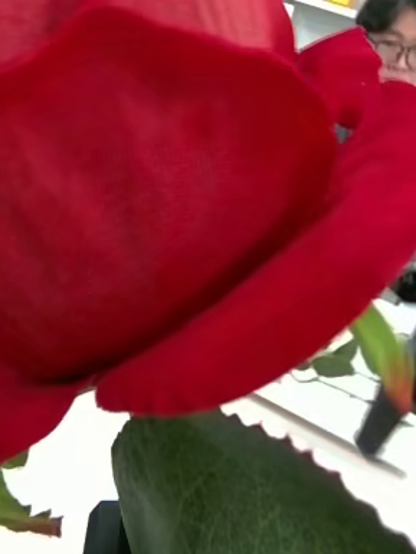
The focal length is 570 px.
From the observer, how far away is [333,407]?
0.822 metres

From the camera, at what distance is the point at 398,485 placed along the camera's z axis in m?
0.757

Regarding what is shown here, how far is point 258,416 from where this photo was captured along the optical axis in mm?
781

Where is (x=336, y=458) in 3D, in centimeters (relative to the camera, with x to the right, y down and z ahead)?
(16.4, 23.3, 76.2)

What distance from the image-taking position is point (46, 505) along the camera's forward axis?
1.828ft

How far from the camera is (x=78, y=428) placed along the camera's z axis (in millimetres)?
658

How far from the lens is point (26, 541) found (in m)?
0.517

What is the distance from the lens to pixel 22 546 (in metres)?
0.513

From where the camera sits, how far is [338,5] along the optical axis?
5.013m
